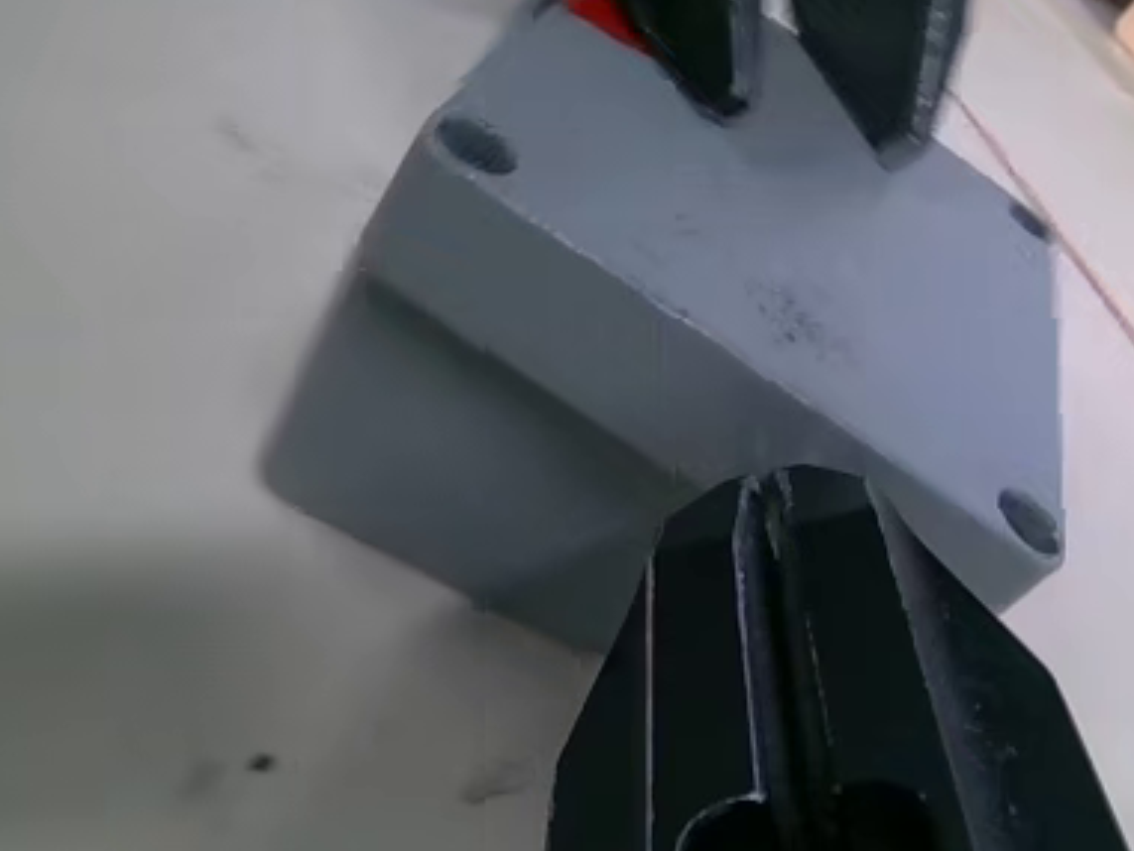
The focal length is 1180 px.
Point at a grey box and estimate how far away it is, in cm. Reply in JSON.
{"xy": [620, 304], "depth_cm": 9.9}
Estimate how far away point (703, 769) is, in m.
0.068
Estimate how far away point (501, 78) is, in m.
0.109
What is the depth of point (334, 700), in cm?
12.0
